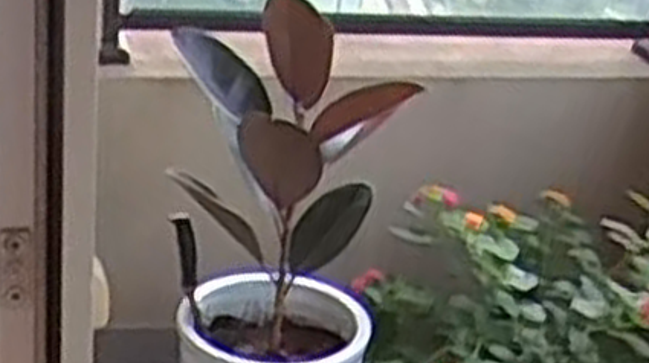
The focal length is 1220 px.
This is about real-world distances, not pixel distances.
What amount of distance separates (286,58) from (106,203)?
0.329 metres

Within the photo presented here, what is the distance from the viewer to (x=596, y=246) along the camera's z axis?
1.587 meters

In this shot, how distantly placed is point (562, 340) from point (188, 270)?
0.491 m

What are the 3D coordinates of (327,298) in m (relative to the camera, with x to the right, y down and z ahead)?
(0.004, 0.155, 1.616)

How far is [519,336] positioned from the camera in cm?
156.1

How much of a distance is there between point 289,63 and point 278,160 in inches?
5.64

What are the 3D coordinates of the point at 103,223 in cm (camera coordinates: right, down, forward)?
(-30.0, 5.7, 164.7)

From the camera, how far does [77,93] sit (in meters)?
1.538

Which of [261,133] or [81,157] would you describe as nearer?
[261,133]

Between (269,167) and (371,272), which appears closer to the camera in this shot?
(269,167)

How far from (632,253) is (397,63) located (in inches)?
15.52

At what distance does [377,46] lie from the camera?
1621mm

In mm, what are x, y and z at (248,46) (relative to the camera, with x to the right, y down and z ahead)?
(-97, -171, 1558)

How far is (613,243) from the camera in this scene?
1562 millimetres

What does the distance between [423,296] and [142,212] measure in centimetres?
39.7

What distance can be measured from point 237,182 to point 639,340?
532 millimetres

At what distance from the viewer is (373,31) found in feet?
5.220

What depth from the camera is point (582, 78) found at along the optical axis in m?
1.606

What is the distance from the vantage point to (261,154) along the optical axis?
57.17 inches

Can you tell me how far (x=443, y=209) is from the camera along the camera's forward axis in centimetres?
155.7
